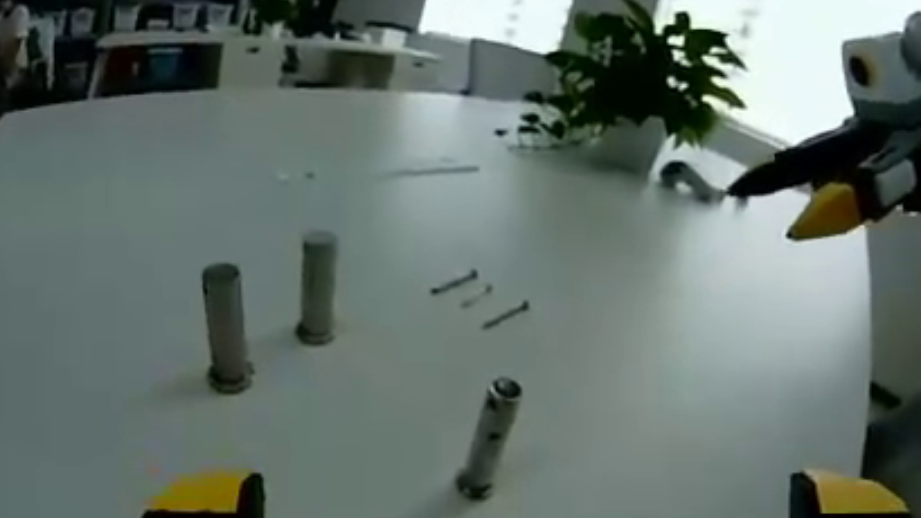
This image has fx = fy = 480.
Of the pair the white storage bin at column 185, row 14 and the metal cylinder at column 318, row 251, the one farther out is the white storage bin.
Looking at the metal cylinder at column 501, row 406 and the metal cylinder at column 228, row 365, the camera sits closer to the metal cylinder at column 501, row 406.
